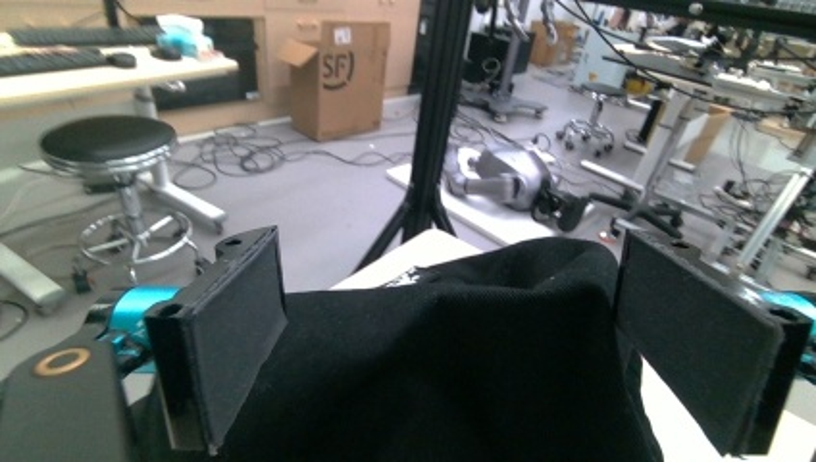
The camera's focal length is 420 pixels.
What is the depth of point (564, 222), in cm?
183.1
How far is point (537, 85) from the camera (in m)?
4.36
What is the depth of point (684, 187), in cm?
257.3
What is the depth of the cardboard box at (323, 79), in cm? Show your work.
Actual size ≈ 55.2 cm
Edge pixels: (291, 79), (383, 79)
Apparent size = 383 - 291 = 92 px
Distance from the camera = focal length × actual size / apparent size = 420 × 55.2 / 92 = 252.0 cm
